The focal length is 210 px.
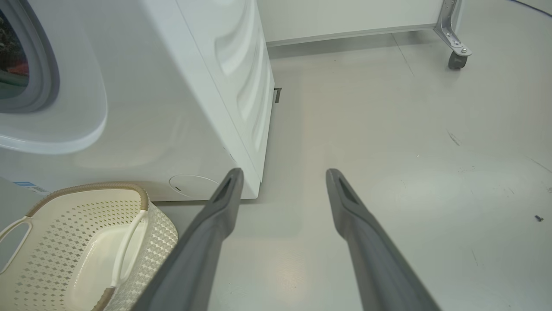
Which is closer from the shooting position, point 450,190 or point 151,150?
point 151,150

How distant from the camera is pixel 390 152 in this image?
1.583ft

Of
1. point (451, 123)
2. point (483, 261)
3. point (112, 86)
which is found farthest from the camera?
point (451, 123)

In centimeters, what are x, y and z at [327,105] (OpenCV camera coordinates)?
(15.2, -14.5, 61.2)

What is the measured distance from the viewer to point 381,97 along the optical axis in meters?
0.597

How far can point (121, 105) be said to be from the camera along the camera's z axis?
23.9 cm

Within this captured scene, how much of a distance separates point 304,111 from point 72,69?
1.628ft

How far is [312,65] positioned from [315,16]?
0.491 ft

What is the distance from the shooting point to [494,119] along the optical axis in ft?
1.603

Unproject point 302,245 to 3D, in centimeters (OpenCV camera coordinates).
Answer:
(5.0, 16.3, 38.4)

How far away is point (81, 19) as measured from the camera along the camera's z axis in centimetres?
16.5

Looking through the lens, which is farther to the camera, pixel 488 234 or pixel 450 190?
pixel 450 190

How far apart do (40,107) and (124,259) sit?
234 mm

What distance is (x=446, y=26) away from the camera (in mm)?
646

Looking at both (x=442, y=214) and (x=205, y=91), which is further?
(x=442, y=214)

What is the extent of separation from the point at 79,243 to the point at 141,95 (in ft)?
1.384

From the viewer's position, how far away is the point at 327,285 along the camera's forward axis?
0.338m

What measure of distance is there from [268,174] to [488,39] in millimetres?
908

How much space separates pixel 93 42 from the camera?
7.08 inches

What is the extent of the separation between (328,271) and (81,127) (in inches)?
17.48

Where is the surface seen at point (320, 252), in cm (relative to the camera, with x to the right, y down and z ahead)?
(8.0, 17.2, 37.1)

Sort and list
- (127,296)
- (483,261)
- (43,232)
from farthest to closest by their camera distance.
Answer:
1. (43,232)
2. (483,261)
3. (127,296)

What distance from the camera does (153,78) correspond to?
0.209 m
